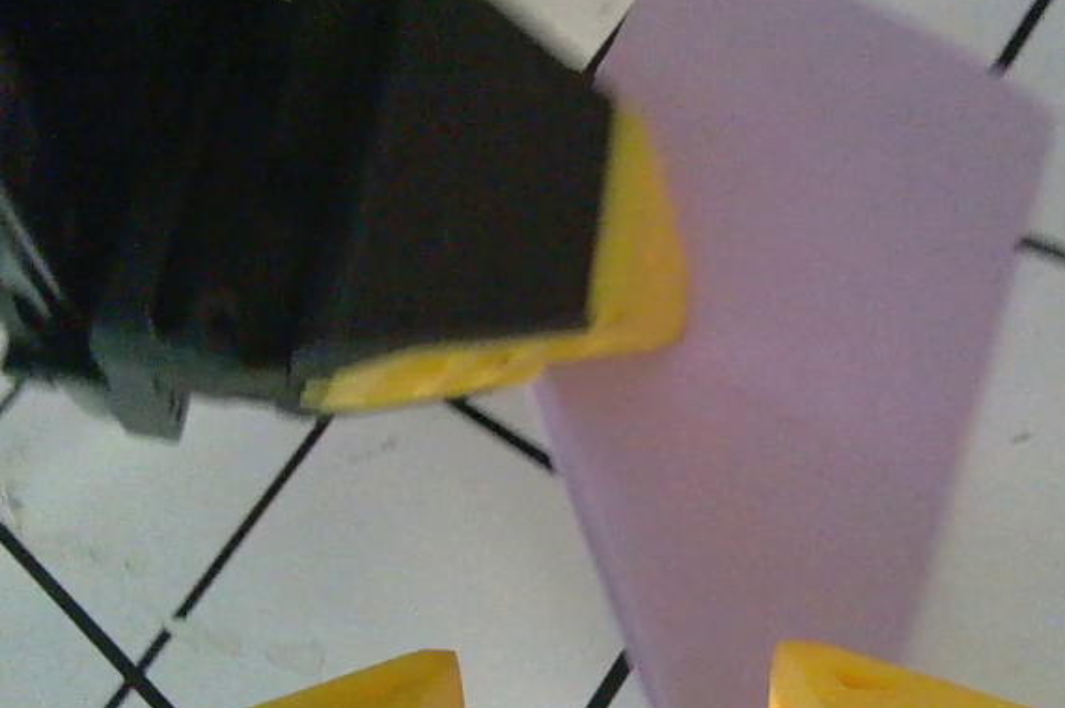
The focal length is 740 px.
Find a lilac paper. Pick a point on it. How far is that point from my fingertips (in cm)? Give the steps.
Where the fingertips would meet: pixel (612, 685), depth ≈ 9.3 cm
Lilac paper: pixel (760, 466), depth ≈ 16.1 cm
Ahead = object depth - fingertip depth = 16.1 - 9.3 = 6.8 cm
Right of the fingertips ≈ 3.4 cm
Down from the fingertips ≈ -2.3 cm
Straight-line distance = sqrt(ahead^2 + right^2 + down^2) = sqrt(6.8^2 + 3.4^2 + (-2.3)^2) = 7.9 cm
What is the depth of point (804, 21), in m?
0.199
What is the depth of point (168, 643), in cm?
18.1
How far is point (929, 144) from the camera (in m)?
0.178
